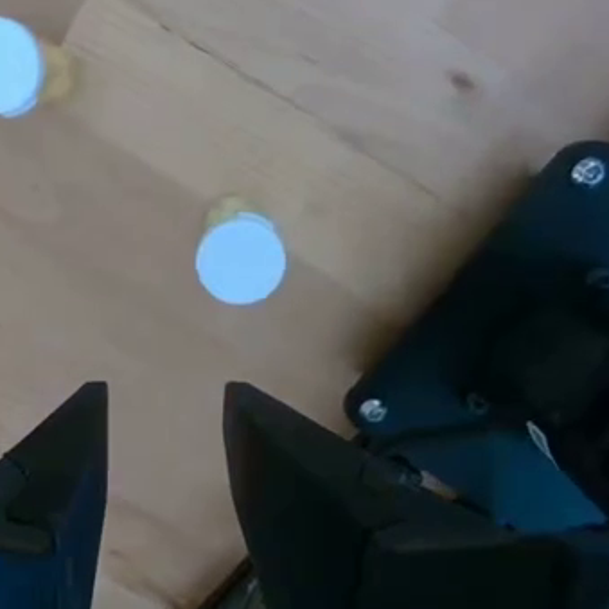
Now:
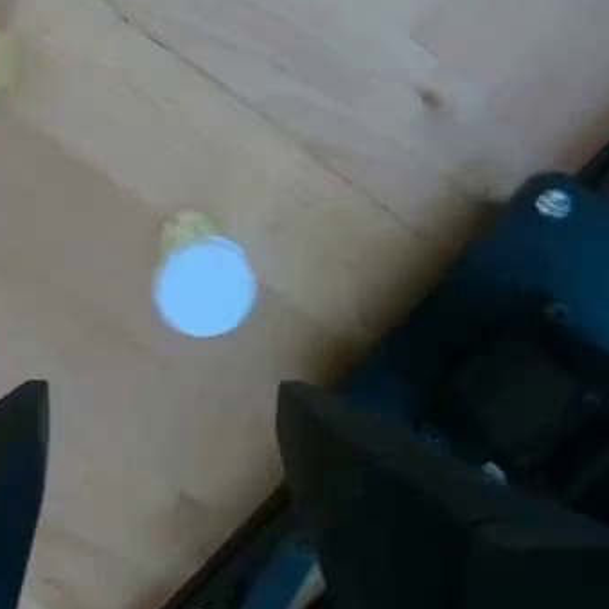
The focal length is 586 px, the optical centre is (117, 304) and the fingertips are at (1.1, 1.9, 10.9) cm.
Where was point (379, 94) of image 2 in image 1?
[409, 80]
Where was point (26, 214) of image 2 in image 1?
[84, 207]
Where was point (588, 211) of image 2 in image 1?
out of view
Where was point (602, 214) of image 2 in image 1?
out of view
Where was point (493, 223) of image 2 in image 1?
[529, 194]
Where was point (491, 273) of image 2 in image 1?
[531, 242]
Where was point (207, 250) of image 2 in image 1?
[239, 225]
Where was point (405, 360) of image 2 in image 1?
[443, 329]
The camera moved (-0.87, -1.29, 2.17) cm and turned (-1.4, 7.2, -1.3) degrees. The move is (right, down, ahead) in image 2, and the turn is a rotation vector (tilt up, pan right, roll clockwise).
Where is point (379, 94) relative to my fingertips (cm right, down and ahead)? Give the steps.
In image 1: (409, 80)
Lens distortion: small
With the camera's turn undone = (409, 80) rotated by (1.4, -7.2, 1.3) degrees = (329, 81)
Disparity in x = 329 − 379 = -50 px
Pixels from centre = 329 − 117 = 212 px
Depth = (focal length × move right − pixels from centre × move ahead) / disparity = (586 × (-0.87) − 212 × 2.17) / (-50) = (-509.82 − 460.04) / (-50) = -969.86 / (-50) = 19.4 cm
Right of the camera = (x − centre x) × depth / focal length = (379 − 117) × 19.4 / 586 = 8.7 cm
Down from the camera = (y − centre y) × depth / focal length = (94 − 304) × 19.4 / 586 = -7.0 cm
Offset = (right, down, depth) − fingertips = (8.7, -7.0, 19.4) − (1.1, 1.9, 10.9) = (7.6, -8.9, 8.5) cm
If I closed now, would that point be between the fingertips? no
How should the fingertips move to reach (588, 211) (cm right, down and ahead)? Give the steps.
In image 1: out of view, so can't triangulate
Depth ≈ 18.1 cm
Right of the camera ≈ 14.8 cm
Down from the camera ≈ -2.9 cm
Offset = (right, down, depth) − fingertips = (14.8, -2.9, 18.1) − (1.1, 1.9, 10.9) = (13.7, -4.8, 7.2) cm
If I closed now, would that point be between the fingertips? no
